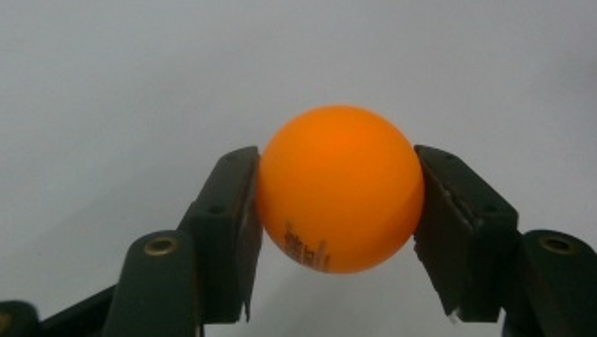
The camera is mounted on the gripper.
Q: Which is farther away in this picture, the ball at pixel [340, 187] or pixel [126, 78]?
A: pixel [126, 78]
